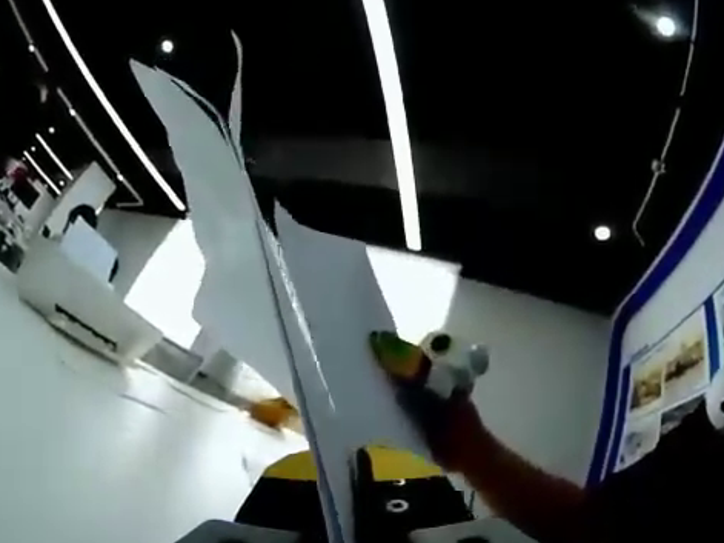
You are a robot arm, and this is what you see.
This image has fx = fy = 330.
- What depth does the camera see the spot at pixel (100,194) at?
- I'd say 414 centimeters.
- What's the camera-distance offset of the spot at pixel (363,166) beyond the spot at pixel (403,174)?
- 64 centimeters more distance.
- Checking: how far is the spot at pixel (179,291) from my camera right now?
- Maybe 355 centimeters.
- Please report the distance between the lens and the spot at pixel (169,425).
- 43 centimeters.
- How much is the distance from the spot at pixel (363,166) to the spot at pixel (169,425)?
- Roughly 272 centimeters in a straight line.
